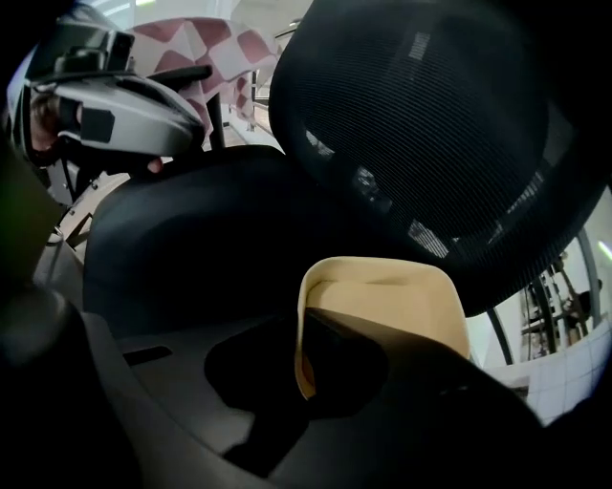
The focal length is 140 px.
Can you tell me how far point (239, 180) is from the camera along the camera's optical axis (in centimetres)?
22.0

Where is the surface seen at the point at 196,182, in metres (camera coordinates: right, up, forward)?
(-0.175, 0.094, 0.197)

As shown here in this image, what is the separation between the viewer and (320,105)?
0.172 m

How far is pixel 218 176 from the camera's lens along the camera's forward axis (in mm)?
213

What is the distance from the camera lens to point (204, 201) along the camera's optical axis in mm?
189

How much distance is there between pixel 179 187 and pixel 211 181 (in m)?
0.056

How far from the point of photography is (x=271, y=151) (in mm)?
283

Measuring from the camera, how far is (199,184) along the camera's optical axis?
0.647 feet

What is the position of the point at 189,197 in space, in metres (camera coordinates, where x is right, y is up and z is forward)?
(-0.175, 0.066, 0.185)

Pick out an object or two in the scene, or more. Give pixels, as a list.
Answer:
- dish (382, 297)

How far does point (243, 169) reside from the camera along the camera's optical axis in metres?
0.233

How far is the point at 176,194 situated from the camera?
0.590ft
